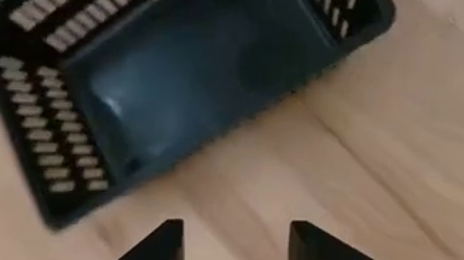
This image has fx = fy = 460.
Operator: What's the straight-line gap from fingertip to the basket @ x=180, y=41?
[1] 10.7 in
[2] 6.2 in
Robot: 2
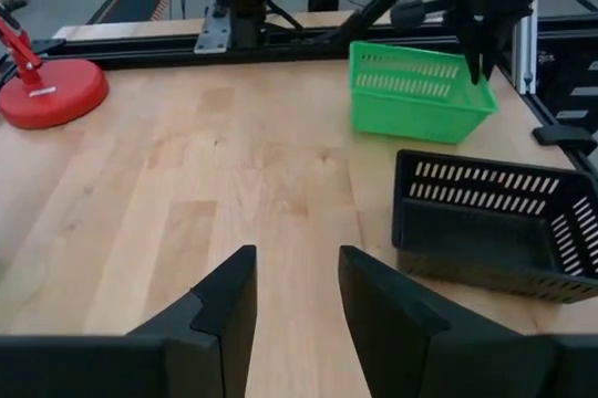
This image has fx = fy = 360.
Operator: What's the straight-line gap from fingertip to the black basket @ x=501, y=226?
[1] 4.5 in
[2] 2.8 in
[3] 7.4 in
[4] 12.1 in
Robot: 4
